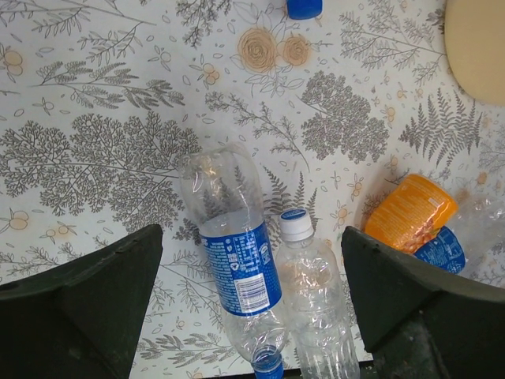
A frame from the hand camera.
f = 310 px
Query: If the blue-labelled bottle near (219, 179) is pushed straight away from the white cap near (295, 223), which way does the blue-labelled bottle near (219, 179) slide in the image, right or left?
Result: left
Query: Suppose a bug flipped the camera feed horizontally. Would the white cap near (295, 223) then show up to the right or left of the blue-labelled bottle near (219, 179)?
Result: left
